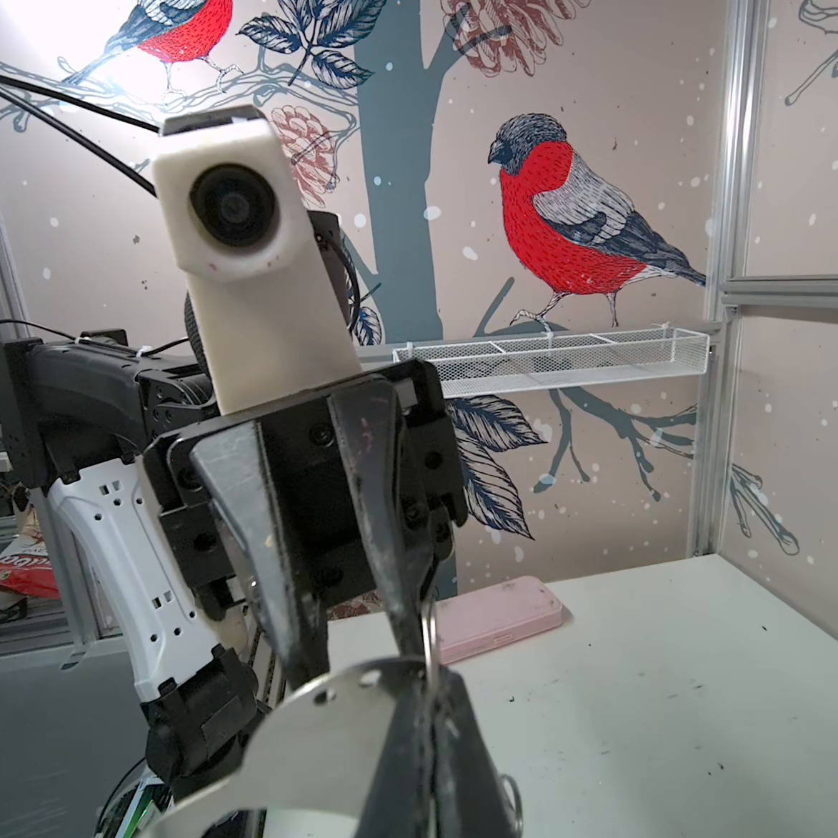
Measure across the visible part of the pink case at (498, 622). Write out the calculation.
True size ~ 8.4 cm
Edge pixels: (487, 587), (505, 643)
Size in pixels = sqrt((505 - 487)**2 + (643 - 587)**2) = 59 px
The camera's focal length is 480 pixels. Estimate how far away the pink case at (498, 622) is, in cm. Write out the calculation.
Distance from the camera = focal length * true size / size in pixels = 480 * 8.4 / 59 = 68.3 cm
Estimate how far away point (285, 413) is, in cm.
15.1
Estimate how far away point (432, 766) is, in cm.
7.4
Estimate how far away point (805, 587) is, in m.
0.704
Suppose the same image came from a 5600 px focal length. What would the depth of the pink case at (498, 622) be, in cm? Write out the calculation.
Distance from the camera = focal length * true size / size in pixels = 5600 * 8.4 / 59 = 797.3 cm
